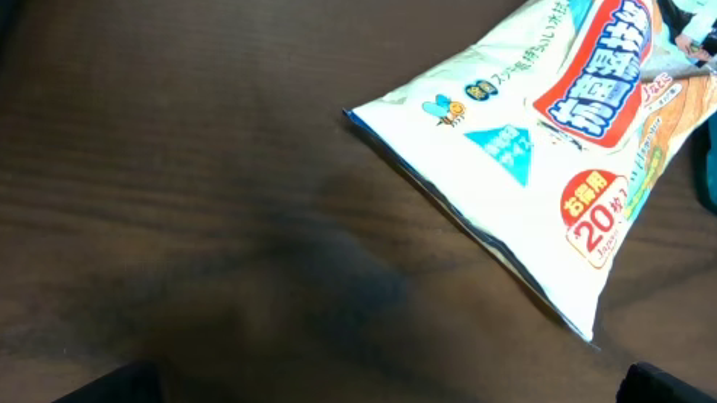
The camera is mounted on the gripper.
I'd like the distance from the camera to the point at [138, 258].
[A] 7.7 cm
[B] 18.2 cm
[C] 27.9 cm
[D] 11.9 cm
B
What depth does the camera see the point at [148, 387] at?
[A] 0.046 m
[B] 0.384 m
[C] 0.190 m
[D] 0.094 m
D
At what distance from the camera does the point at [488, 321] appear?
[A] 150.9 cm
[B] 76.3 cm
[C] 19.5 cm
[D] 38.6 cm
C
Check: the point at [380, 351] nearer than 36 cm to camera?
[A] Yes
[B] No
A
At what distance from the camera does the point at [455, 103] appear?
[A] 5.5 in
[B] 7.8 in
B
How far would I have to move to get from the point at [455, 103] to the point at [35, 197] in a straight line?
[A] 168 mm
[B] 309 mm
A
